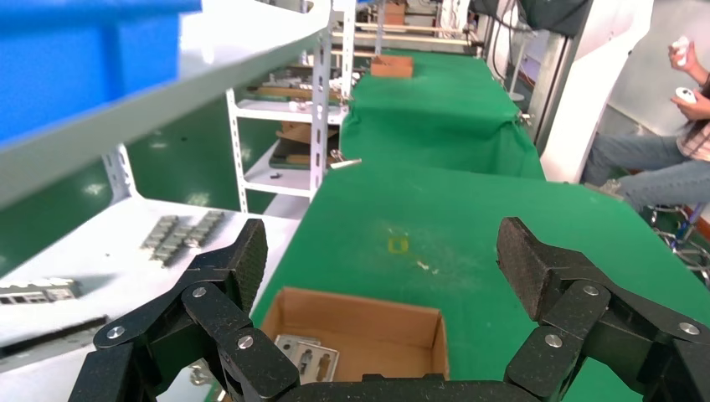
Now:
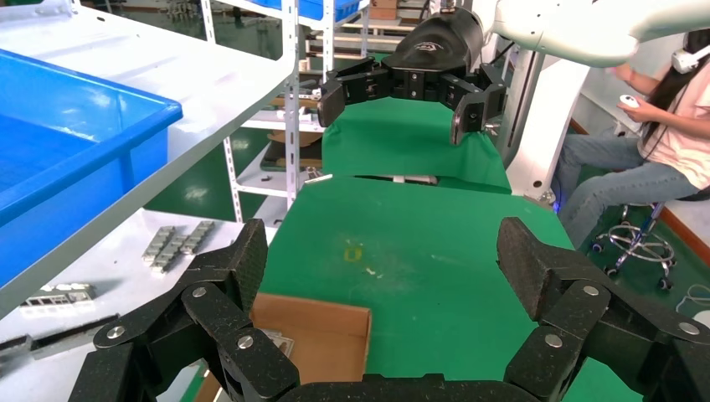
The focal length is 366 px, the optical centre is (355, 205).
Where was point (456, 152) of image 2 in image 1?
[488, 145]
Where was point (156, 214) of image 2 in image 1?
[156, 203]
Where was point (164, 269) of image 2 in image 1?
[165, 263]
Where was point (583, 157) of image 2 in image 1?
[613, 157]
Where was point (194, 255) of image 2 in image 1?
[198, 250]
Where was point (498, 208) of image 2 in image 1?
[557, 197]
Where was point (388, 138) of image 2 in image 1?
[413, 128]
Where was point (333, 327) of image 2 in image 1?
[389, 335]
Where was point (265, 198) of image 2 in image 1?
[275, 196]
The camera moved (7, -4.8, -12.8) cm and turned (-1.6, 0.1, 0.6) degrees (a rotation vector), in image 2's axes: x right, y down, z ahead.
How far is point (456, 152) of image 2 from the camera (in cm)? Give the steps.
Same point in image 1: (488, 145)
Lens distortion: small
Without the rotation = (488, 145) rotated by (1.6, -0.1, -0.6) degrees = (487, 133)
Parallax in x = 487 − 456 = 31 px
Pixels from centre = 487 − 355 = 132 px
Depth = (focal length × move right − pixels from centre × move ahead) / parallax = (366 × 7 − 132 × (-12.8)) / 31 = (2562 − (-1689.6)) / 31 = 4251.6 / 31 = 137.1 cm
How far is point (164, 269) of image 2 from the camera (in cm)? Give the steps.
Same point in image 1: (165, 263)
Lens distortion: small
Without the rotation = (165, 263) rotated by (1.6, -0.1, -0.6) degrees = (166, 255)
Parallax in y = 255 − 269 = -14 px
Pixels from centre = 255 − 205 = 50 px
Depth = (focal length × move down − pixels from centre × move ahead) / parallax = (366 × (-4.8) − 50 × (-12.8)) / (-14) = (-1756.8 − (-640)) / (-14) = -1116.8 / (-14) = 79.8 cm
